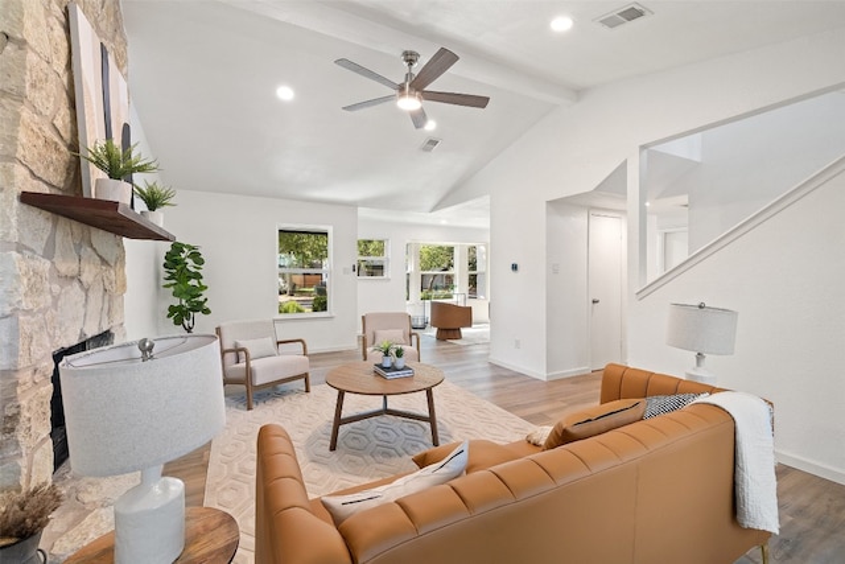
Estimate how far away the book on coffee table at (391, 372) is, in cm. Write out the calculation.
Edge pixels: (373, 371), (414, 374)
Real size ≈ 34.7 cm
Apparent size = √((414 - 373)² + (374 - 371)²) = 41 px
Focal length ≈ 390 px
Depth = focal length · real size / apparent size = 390 · 34.7 / 41 = 330.1 cm
